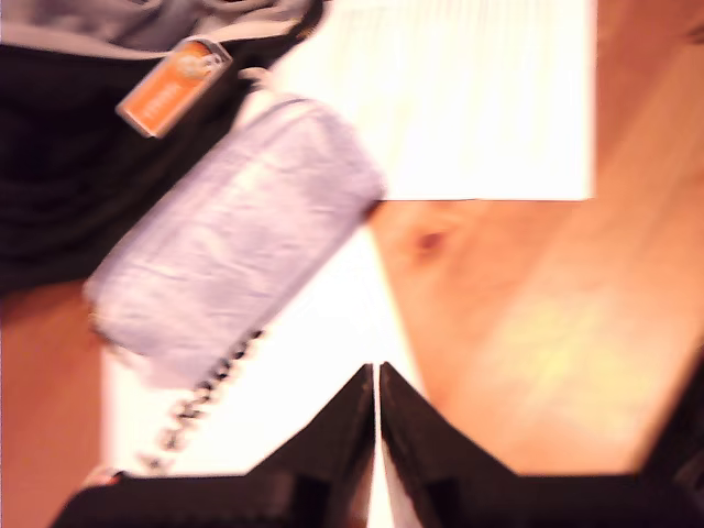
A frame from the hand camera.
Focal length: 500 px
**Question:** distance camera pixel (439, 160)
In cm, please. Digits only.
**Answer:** 34.4

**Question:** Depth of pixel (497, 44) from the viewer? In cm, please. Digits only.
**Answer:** 37.1

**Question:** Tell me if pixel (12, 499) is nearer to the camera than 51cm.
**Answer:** Yes

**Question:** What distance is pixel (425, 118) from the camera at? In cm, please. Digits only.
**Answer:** 36.3

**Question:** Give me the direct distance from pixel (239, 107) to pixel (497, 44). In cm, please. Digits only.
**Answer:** 21.2

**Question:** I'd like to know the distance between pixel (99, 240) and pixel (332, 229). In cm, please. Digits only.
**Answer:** 19.6

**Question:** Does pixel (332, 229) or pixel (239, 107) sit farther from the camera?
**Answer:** pixel (239, 107)

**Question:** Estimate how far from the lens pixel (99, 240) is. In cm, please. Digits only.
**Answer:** 38.4

